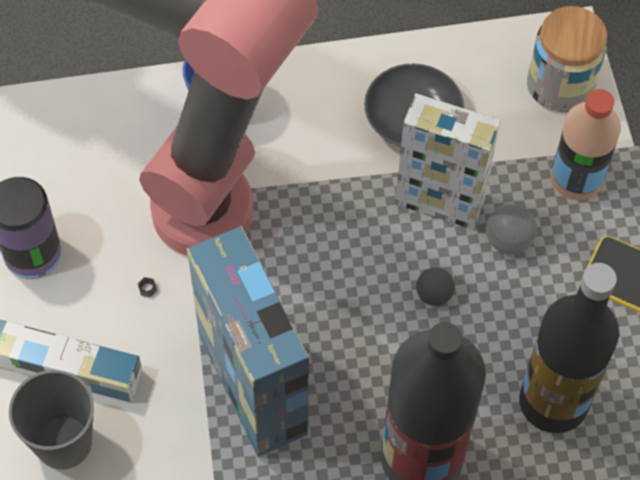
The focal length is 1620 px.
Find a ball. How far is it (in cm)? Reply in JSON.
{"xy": [435, 286], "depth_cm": 176.4}
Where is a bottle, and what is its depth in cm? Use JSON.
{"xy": [571, 354], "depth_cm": 156.0}
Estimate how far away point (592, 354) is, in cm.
155.8
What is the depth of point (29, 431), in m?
1.690
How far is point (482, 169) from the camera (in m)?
1.722
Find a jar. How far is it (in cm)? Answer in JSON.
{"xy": [567, 58], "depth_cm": 182.1}
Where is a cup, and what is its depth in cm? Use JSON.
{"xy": [54, 417], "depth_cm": 172.5}
